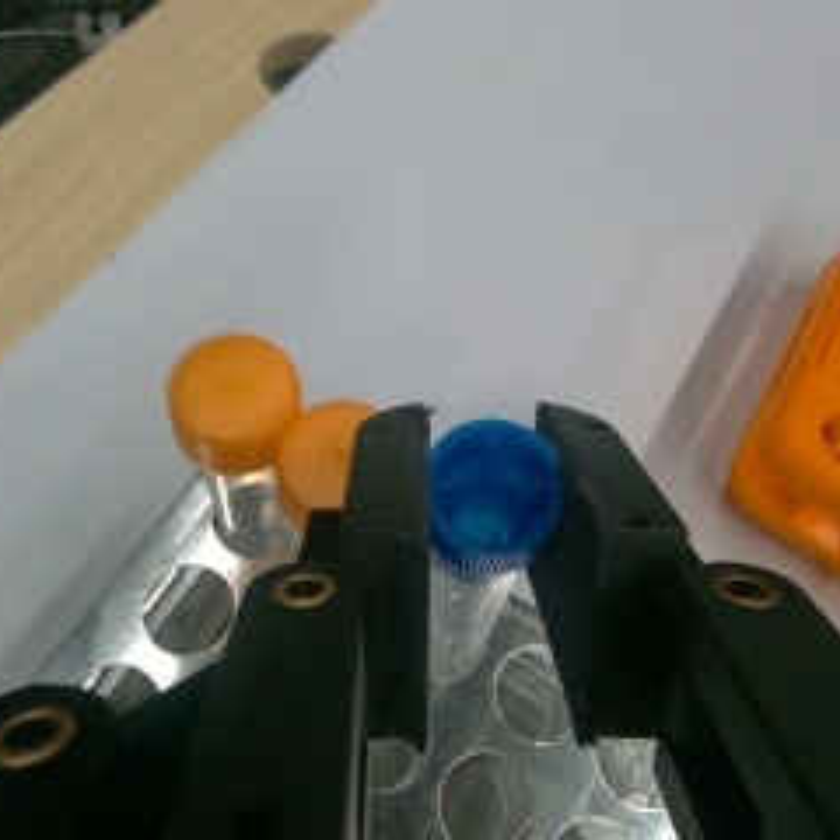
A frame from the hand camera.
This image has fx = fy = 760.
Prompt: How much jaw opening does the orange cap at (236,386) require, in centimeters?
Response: 1.9 cm

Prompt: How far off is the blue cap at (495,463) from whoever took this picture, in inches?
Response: 3.7 in

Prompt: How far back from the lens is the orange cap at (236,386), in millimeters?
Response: 117 mm

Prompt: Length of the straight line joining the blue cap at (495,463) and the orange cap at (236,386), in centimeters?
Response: 4.5 cm

